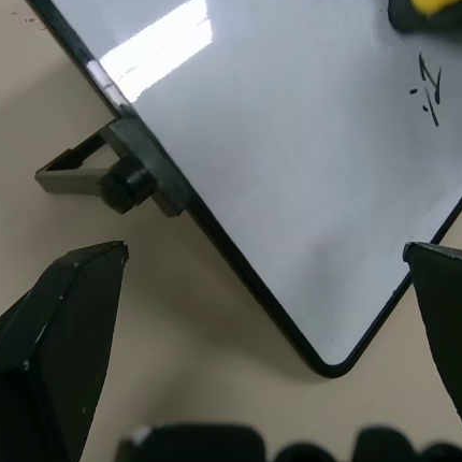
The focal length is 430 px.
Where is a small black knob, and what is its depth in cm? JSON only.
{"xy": [127, 185], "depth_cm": 9.5}
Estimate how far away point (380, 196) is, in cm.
14.6
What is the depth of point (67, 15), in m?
0.096
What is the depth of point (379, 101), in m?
0.146
